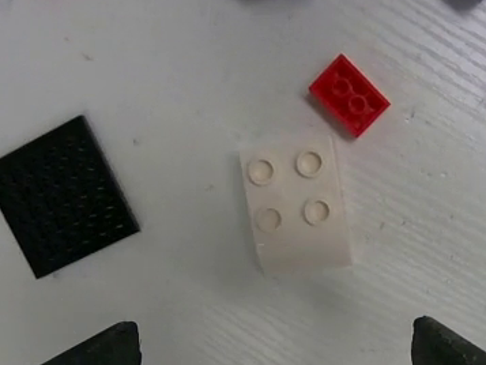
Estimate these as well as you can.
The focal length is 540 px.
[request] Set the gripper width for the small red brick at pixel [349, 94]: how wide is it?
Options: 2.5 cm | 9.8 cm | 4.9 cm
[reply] 2.5 cm
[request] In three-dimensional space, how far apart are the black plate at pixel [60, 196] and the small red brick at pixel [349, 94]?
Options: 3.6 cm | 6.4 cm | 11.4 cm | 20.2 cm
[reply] 11.4 cm
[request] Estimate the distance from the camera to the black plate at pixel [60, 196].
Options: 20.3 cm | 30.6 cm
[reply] 20.3 cm
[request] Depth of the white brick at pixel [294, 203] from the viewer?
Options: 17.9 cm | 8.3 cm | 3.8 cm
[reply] 17.9 cm
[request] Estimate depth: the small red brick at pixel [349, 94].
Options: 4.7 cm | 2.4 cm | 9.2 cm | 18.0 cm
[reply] 18.0 cm
